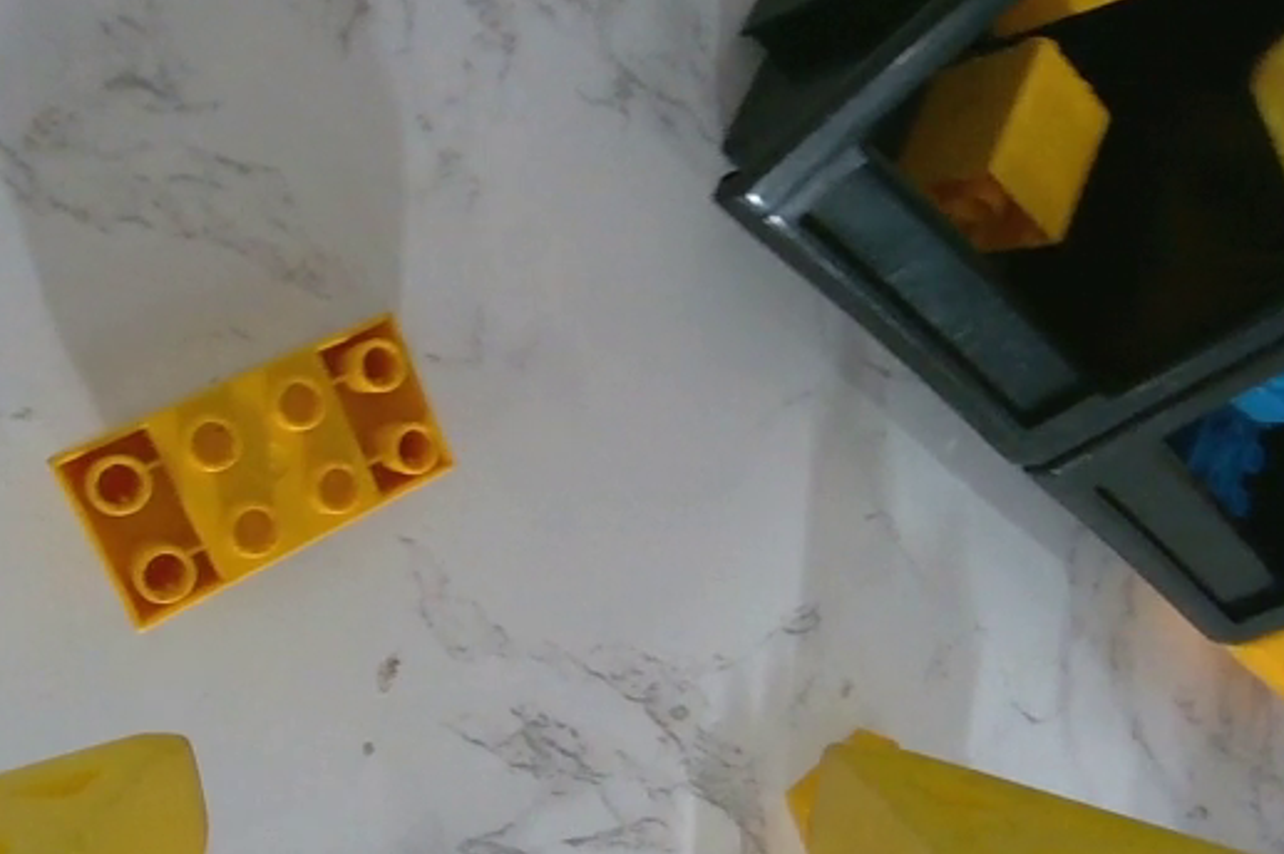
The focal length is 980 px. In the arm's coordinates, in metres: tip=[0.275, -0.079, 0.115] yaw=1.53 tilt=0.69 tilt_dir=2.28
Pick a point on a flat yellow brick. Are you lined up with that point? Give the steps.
Flat yellow brick: pixel (254, 497)
Going straight down, the gripper lands at: (231, 609)
Offset right in the picture ≈ -0.001 m
Offset up in the picture ≈ 0.022 m
Picture right, in the arm's axes = (cos(yaw), sin(yaw)) = (cos(1.53), sin(1.53)) = (0.041, 0.999)
Picture up, in the arm's axes = (-sin(yaw), cos(yaw)) = (-0.999, 0.041)
Move = offset right × picture right + offset up × picture up = -0.001 × (0.041, 0.999) + 0.022 × (-0.999, 0.041) = (-0.022, 0.000) m
New position = tip + move = (0.275, -0.079) + (-0.022, 0.000) = (0.253, -0.079) m
Length of the move = √((-0.022)² + 0.000²) = 0.022 m
Lined up (within 0.02 m)? 0.022 ≥ 0.02, so no
